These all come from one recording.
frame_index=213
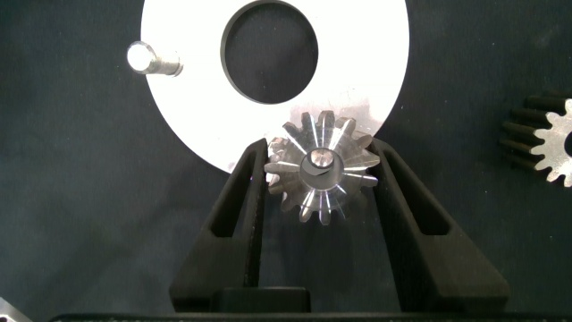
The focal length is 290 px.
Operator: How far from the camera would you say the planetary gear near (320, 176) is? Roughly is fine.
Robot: 10 centimetres
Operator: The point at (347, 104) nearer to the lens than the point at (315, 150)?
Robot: no
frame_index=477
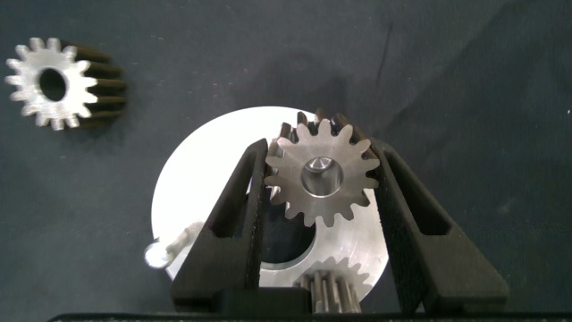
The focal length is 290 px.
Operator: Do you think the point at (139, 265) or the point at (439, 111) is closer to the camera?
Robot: the point at (439, 111)
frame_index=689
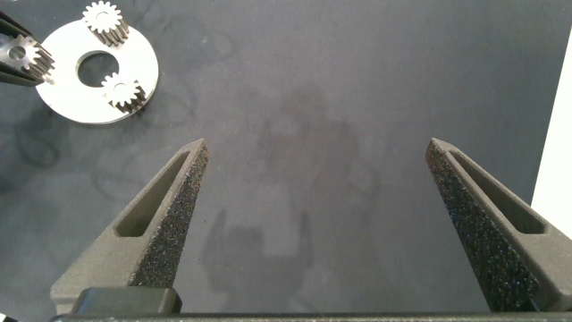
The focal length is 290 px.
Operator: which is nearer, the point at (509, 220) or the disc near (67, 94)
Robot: the point at (509, 220)
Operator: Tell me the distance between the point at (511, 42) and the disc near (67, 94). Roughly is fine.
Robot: 65 centimetres
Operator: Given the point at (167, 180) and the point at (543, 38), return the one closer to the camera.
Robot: the point at (167, 180)
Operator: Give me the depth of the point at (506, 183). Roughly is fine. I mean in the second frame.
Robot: 16 centimetres
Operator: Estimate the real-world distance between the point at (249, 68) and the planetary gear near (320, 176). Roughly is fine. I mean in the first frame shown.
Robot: 9 centimetres
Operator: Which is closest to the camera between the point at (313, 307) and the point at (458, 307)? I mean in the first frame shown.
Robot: the point at (458, 307)
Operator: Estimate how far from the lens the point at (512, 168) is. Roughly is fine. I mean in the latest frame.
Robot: 43 centimetres
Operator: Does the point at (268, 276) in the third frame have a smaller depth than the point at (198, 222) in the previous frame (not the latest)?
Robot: no
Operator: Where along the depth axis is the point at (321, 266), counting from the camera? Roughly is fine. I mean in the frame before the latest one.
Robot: 17 centimetres
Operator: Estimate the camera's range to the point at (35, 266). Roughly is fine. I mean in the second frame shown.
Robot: 19 centimetres
